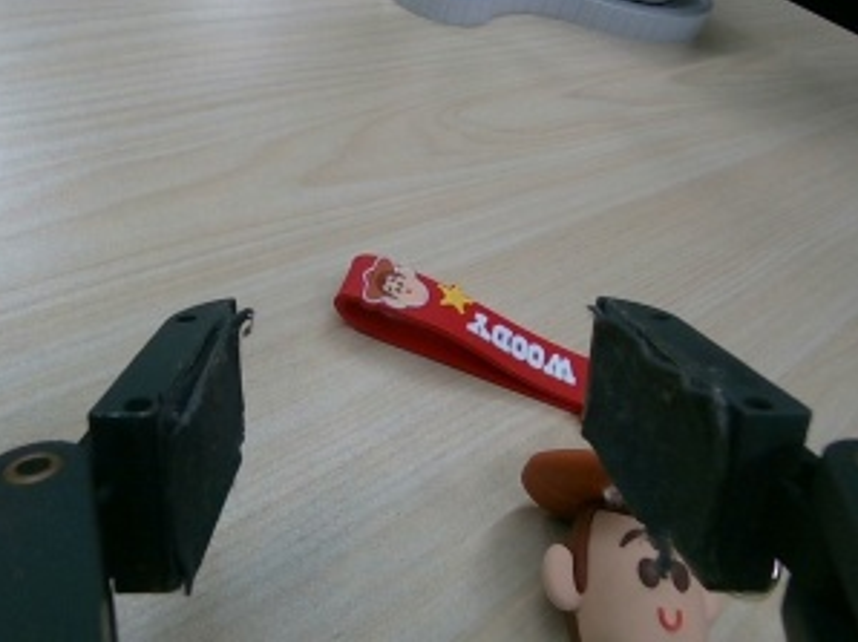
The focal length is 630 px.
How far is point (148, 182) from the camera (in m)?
0.19
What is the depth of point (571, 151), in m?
0.26
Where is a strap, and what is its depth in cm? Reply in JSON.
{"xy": [462, 332], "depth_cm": 15.6}
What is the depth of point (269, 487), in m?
0.13
